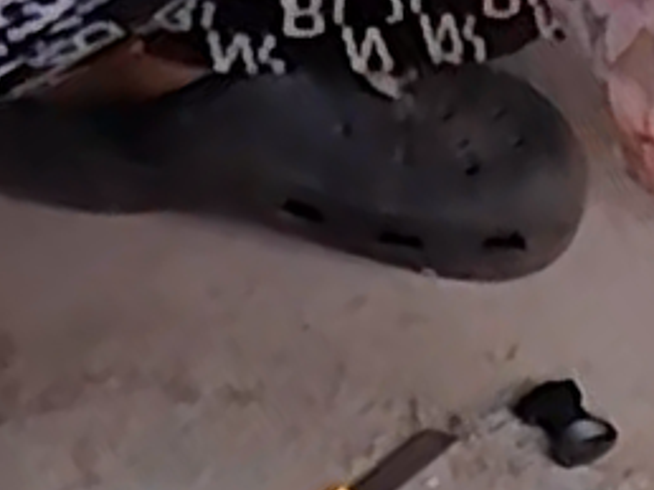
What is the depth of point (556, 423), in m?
0.589
